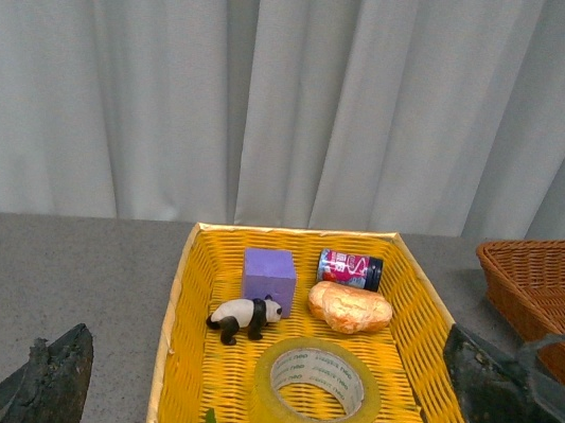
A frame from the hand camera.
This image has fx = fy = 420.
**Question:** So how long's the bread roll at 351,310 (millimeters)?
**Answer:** Around 95 mm long.

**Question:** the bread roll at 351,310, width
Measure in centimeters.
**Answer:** 5.3 cm, roughly.

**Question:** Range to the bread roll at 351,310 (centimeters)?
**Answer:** About 46.6 cm from the camera.

